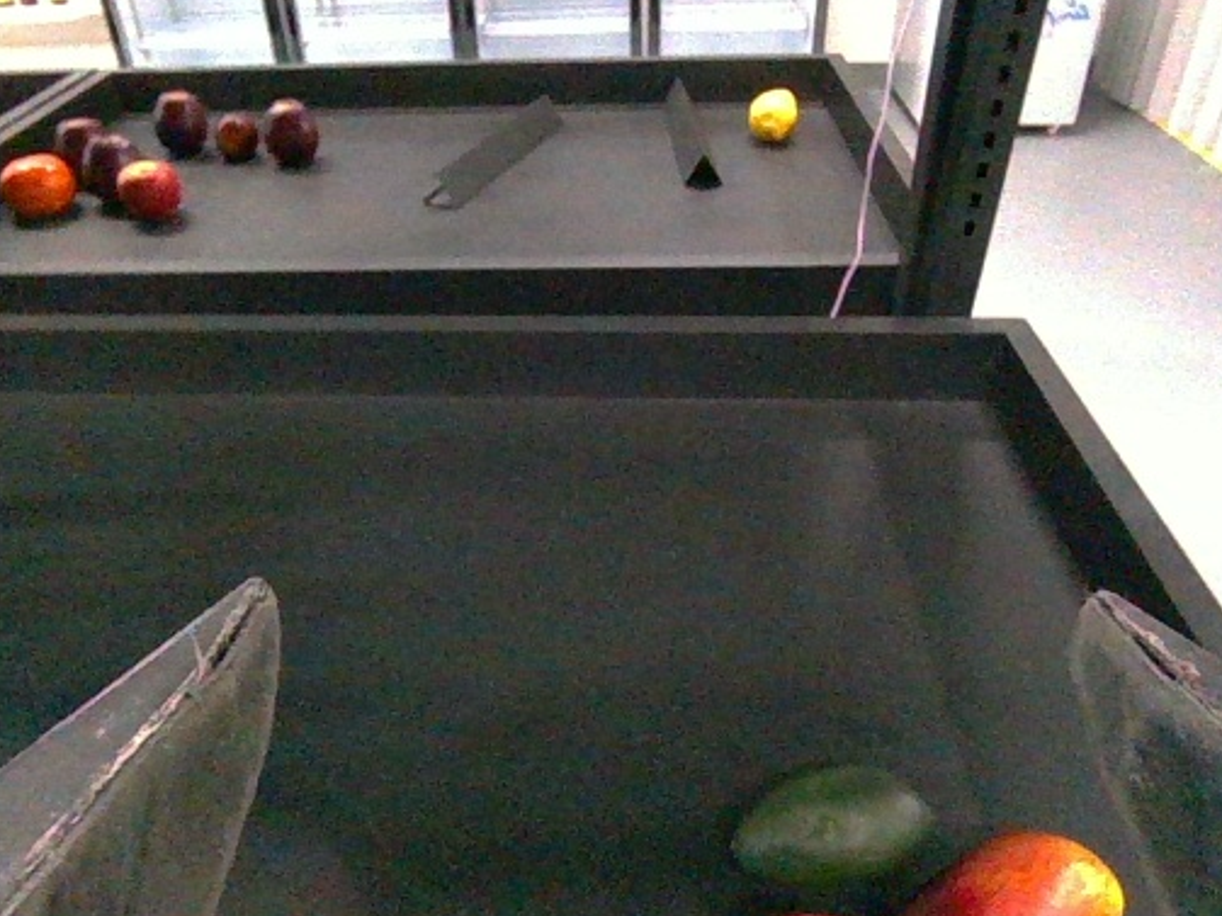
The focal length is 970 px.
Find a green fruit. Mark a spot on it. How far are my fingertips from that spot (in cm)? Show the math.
Where the fingertips would meet: at (671, 622), depth ~ 10.0 cm
Green fruit: at (836, 827), depth ~ 46.2 cm
Forward = object depth - fingertip depth = 46.2 - 10.0 = 36.2 cm
Right of the fingertips ~ 10.8 cm
Down from the fingertips ~ 18.0 cm
Distance = sqrt(forward**2 + right**2 + down**2) = sqrt(36.2**2 + 10.8**2 + 18.0**2) = 41.8 cm
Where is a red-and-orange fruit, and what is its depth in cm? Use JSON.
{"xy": [1009, 907], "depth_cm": 41.5}
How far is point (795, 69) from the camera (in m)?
1.509
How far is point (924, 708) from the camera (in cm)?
57.6
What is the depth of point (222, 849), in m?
0.085
